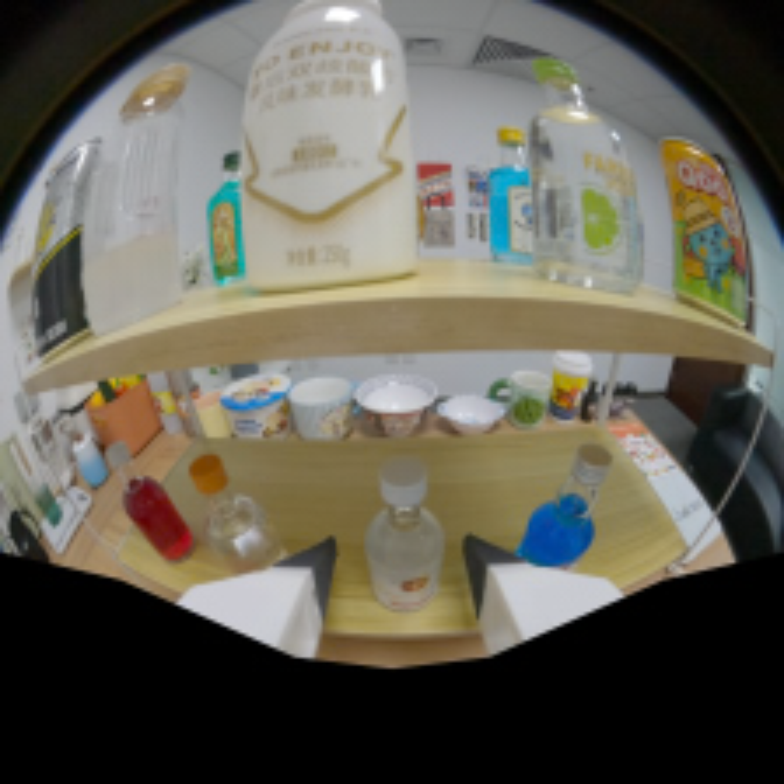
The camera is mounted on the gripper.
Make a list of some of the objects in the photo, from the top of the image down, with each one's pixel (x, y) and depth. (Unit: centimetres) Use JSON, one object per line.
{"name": "blue liquid bottle", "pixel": [509, 183], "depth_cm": 13.6}
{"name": "blue liquid bottle", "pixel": [225, 225], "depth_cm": 15.2}
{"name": "white yogurt bottle", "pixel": [572, 369], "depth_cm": 51.6}
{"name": "white patterned bowl", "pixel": [397, 404], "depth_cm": 56.5}
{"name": "white cup", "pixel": [323, 407], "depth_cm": 51.1}
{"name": "white patterned bowl", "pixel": [470, 414], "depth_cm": 58.8}
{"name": "red liquid bottle", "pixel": [148, 502], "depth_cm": 14.0}
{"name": "blue liquid bottle", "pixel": [558, 533], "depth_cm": 12.2}
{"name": "clear bottle with orange cap", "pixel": [239, 533], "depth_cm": 12.7}
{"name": "clear bottle with white cap", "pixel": [404, 547], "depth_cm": 11.9}

